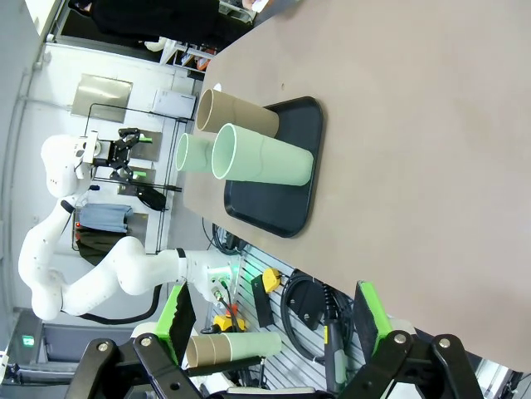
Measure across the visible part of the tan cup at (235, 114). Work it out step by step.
True span ≈ 16.7 cm
Edges: (199, 108), (278, 122)
Span in the image = sqrt((278 - 199)^2 + (122 - 108)^2) = 80 px
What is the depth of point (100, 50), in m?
3.316
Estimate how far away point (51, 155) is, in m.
0.641
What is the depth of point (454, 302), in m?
0.284
